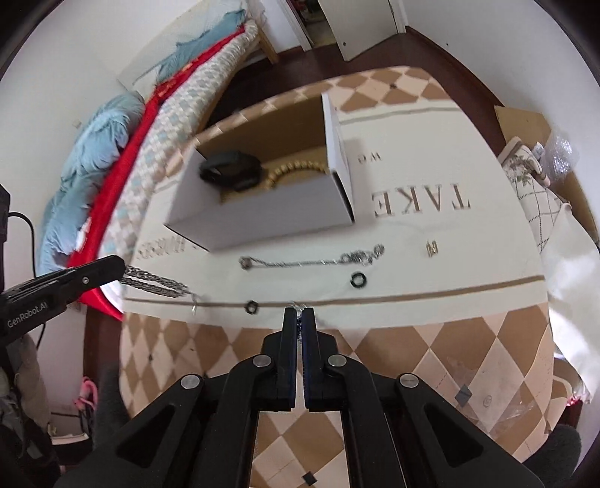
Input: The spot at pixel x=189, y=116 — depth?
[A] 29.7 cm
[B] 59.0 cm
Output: B
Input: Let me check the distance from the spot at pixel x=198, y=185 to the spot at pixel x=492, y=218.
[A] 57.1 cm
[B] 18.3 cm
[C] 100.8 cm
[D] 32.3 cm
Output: D
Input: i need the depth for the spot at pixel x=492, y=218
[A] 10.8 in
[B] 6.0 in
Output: B
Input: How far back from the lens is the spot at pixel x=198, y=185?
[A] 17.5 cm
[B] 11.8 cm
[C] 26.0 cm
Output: C
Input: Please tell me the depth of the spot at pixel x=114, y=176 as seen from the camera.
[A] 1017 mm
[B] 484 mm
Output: B
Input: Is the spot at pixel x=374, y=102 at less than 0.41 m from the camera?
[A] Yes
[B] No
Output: A
